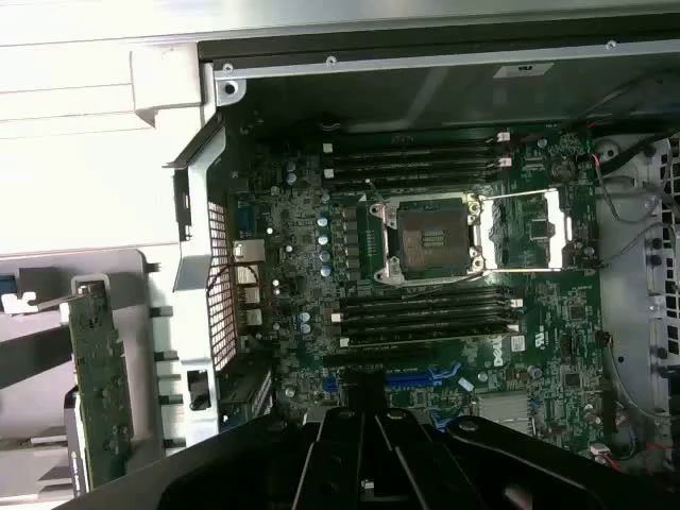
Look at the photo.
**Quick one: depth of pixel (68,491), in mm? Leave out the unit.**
344

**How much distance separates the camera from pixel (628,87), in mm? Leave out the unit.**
273

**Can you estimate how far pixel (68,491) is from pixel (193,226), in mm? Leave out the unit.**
288

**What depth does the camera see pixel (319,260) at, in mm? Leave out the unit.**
350

